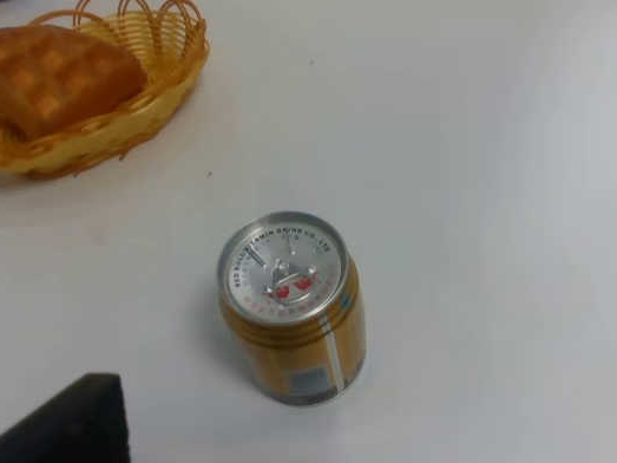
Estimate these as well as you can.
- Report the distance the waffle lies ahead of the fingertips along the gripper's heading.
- 14.1 inches
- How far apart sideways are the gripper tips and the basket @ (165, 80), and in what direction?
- left: 4.6 inches
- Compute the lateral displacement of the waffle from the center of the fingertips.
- left: 7.2 inches
